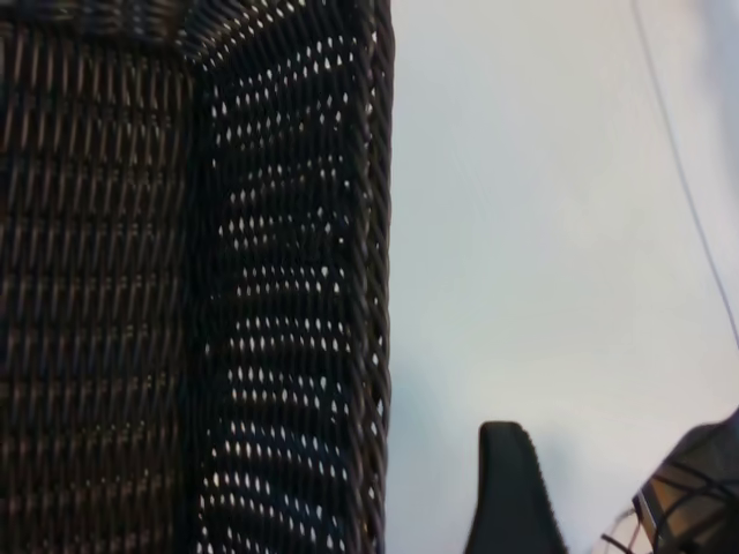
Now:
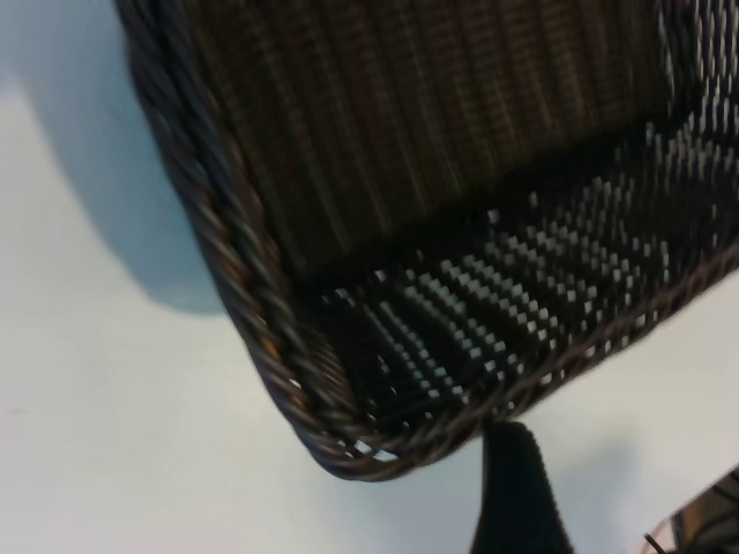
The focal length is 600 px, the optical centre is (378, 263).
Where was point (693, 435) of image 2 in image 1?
[627, 391]
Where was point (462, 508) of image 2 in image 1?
[423, 504]
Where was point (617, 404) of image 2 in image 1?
[547, 373]
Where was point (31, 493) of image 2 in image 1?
out of view
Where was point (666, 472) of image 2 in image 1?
[612, 432]
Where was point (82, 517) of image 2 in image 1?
out of view
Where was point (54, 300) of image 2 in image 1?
out of view
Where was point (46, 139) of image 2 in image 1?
out of view
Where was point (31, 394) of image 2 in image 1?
out of view
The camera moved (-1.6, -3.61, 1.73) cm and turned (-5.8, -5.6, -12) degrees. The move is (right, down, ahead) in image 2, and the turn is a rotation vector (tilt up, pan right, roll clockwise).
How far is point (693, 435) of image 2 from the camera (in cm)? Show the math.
Match in image 1: (627, 391)
Lens distortion: small
Corrected for the turn = (627, 391) rotated by (5.8, 5.6, 12) degrees = (665, 389)
Parallax in y = 389 - 435 = -46 px
Pixels from centre = 389 - 263 = 126 px
Depth = (focal length * move down - pixels from centre * move ahead) / parallax = (600 * (-3.61) - 126 * 1.73) / (-46) = (-2166 - 217.98) / (-46) = -2383.98 / (-46) = 51.8 cm
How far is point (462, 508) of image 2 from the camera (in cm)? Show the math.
Match in image 1: (423, 504)
Lens distortion: small
Corrected for the turn = (423, 504) rotated by (5.8, 5.6, 12) degrees = (436, 448)
Parallax in y = 448 - 508 = -60 px
Pixels from centre = 448 - 263 = 185 px
Depth = (focal length * move down - pixels from centre * move ahead) / parallax = (600 * (-3.61) - 185 * 1.73) / (-60) = (-2166 - 320.05) / (-60) = -2486.05 / (-60) = 41.4 cm
